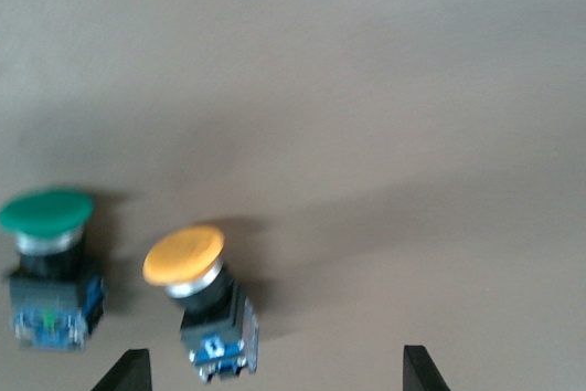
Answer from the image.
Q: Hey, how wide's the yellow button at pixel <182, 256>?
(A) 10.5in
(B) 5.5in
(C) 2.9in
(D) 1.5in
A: D
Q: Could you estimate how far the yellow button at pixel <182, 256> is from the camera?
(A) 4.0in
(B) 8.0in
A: B
